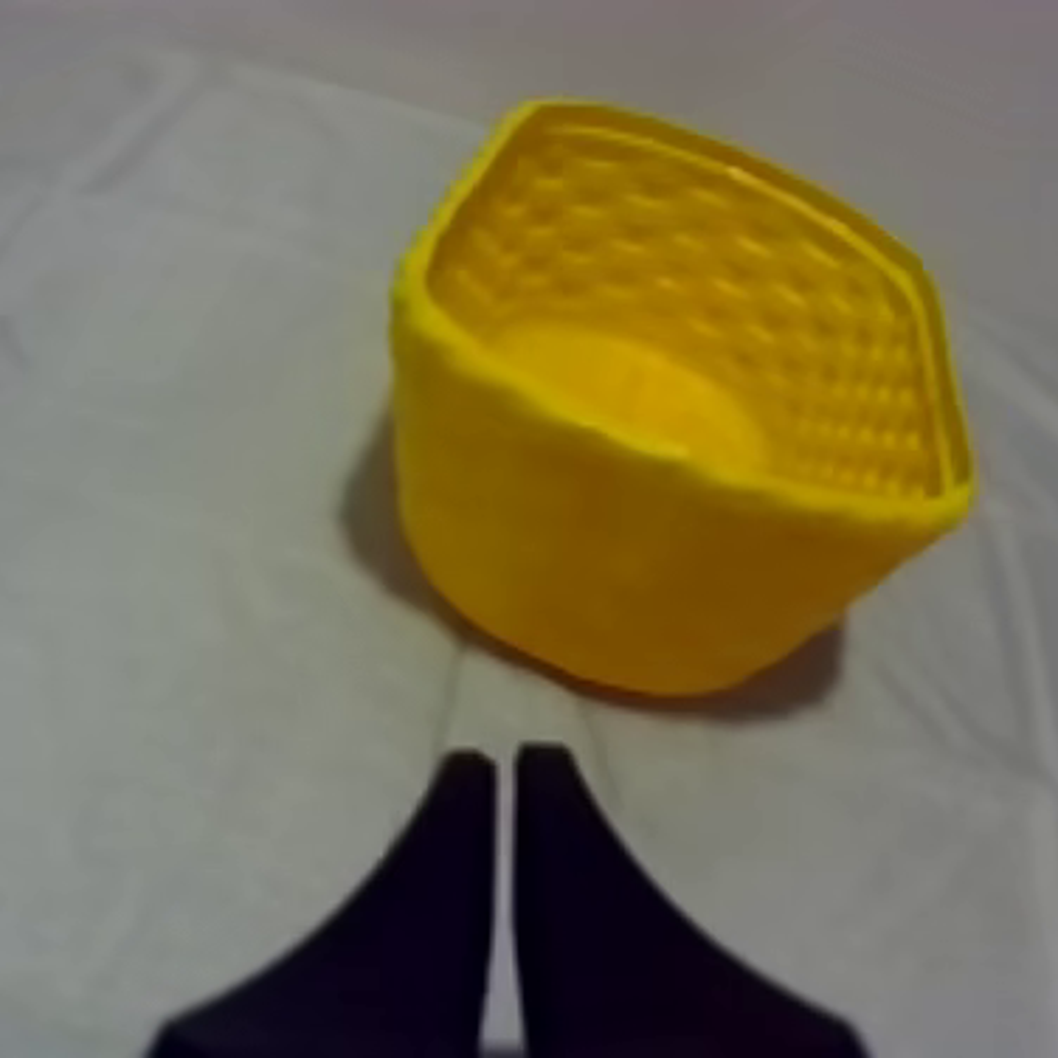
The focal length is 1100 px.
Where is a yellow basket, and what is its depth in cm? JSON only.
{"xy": [718, 398], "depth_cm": 47.1}
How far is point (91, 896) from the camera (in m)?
0.25
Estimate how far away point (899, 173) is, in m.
0.60
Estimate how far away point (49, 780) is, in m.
0.27
